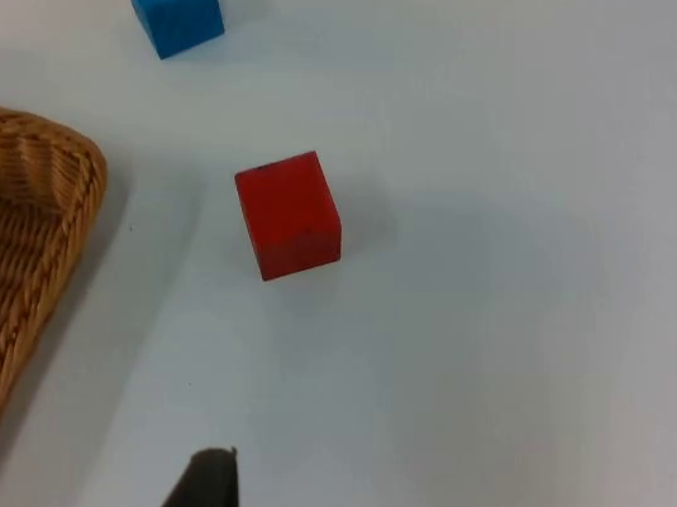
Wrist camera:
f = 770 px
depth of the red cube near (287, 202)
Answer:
I'd estimate 42.0cm.
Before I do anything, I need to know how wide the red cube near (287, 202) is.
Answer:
Somewhere near 4.8cm.
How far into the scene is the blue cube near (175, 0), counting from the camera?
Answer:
About 49.0cm.
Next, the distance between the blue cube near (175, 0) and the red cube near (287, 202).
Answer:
It's about 16.8cm.
